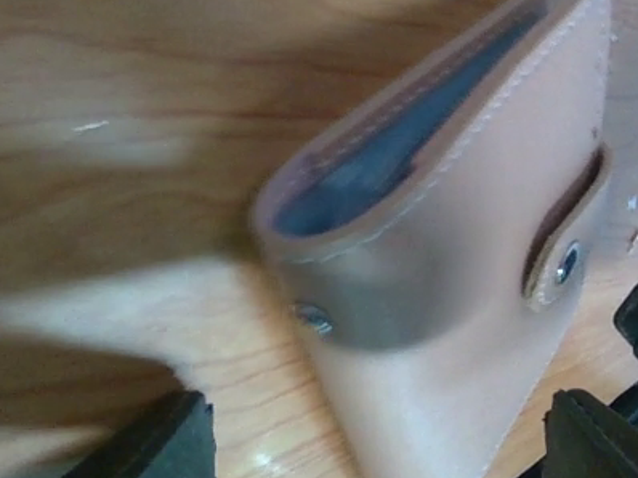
**the spot at pixel x=207, y=111 further than 4 cm from cam
[1] No
[2] Yes**
2

**Where along the depth axis is the spot at pixel x=459, y=302, counting from the camera?
[1] 19.7 cm
[2] 10.3 cm**
2

**Range to the spot at pixel x=391, y=437?
[1] 6.1 cm
[2] 22.1 cm
[3] 3.2 cm
[4] 11.6 cm**
4

